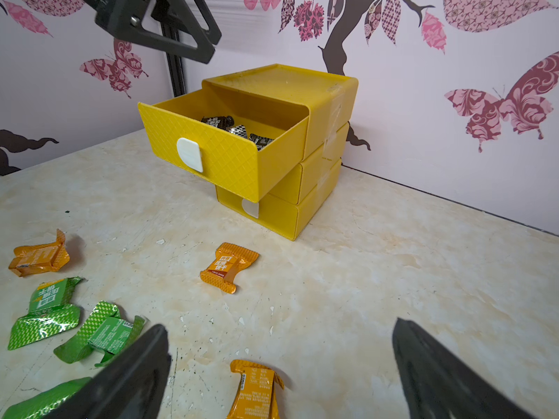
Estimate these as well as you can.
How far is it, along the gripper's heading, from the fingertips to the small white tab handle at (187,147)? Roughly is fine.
about 20 cm
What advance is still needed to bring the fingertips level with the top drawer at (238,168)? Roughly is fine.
about 17 cm
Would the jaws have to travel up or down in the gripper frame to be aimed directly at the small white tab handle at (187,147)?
up
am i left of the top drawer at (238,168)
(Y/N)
N
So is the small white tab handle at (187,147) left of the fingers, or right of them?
left
